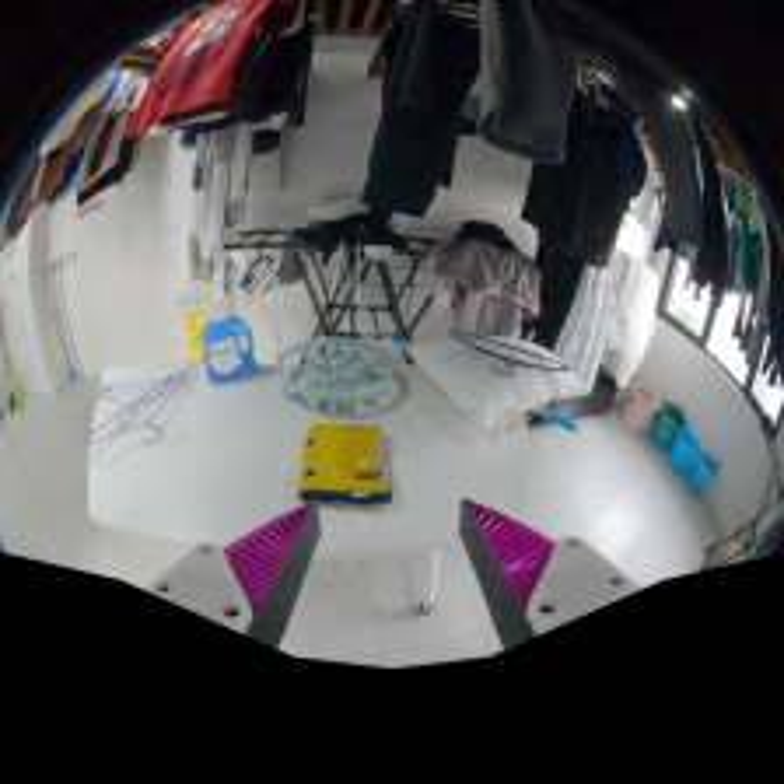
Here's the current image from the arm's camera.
(1) Edge to edge, how wide is the yellow patterned towel @ 337,460?
Solution: 15.0 centimetres
(2) which one is more distant the blue detergent bottle or the yellow patterned towel @ 337,460
Solution: The blue detergent bottle
(3) What's the 3D distance the yellow patterned towel @ 337,460 to the blue detergent bottle @ 229,344?
Solution: 44.4 centimetres
